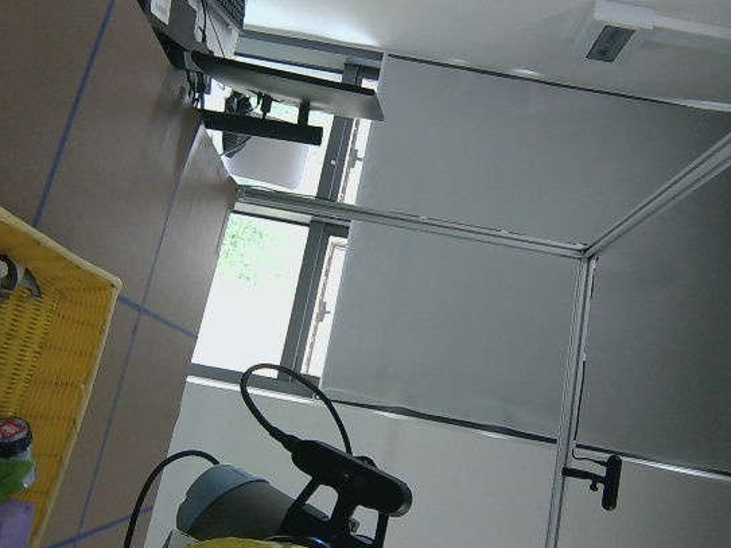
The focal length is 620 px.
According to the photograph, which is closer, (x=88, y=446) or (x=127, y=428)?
(x=88, y=446)

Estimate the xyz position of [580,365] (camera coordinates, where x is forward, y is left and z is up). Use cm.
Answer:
(148.2, -51.4, -21.9)

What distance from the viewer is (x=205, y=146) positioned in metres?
1.308

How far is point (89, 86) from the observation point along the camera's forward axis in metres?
0.820

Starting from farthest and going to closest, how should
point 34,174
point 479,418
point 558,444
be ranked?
1. point 479,418
2. point 558,444
3. point 34,174

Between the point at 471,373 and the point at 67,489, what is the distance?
7.075 feet

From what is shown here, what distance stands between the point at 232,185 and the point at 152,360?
0.519 m

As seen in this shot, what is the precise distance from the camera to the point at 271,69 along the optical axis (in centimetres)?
108.3

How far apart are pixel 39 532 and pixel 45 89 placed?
1.763 ft

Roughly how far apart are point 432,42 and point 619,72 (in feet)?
2.948

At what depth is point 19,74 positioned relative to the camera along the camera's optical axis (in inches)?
26.59

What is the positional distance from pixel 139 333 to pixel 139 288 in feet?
0.303

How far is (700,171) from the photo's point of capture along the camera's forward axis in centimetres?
114.0

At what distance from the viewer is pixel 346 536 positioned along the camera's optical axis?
1.473 ft

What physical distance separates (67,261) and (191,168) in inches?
22.40

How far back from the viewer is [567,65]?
2973 mm

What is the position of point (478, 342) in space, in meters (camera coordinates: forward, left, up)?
(2.937, -0.534, -0.324)

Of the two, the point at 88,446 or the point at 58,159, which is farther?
the point at 88,446

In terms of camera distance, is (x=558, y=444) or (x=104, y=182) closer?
(x=104, y=182)

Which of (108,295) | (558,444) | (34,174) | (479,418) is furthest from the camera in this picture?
(479,418)

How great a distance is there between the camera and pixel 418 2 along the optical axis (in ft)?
8.896

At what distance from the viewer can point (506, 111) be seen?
3114mm

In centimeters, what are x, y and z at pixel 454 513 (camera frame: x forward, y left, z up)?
(266.0, -38.1, -102.7)
